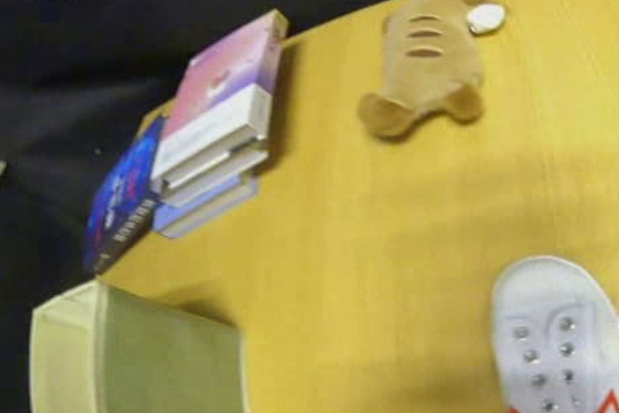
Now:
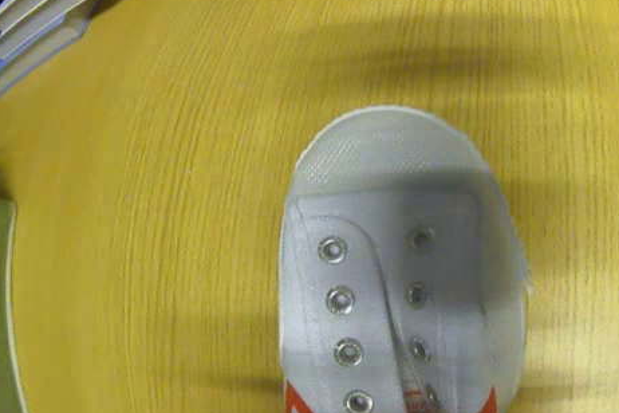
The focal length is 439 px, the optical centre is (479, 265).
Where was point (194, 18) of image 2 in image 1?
[361, 186]
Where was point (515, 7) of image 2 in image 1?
[589, 162]
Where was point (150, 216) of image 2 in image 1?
[382, 330]
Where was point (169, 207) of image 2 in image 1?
[397, 322]
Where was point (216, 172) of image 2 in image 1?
[429, 297]
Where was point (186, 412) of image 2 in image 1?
out of view
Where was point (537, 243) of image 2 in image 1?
out of view
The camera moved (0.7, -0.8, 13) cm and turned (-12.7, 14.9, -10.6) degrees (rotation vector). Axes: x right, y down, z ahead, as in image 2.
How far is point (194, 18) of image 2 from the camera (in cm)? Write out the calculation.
Match in image 1: (361, 186)
Lens distortion: too large to triangulate
Depth ≈ 19.8 cm
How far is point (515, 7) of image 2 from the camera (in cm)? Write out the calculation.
Match in image 1: (589, 162)
Lens distortion: too large to triangulate
Depth ≈ 17.8 cm
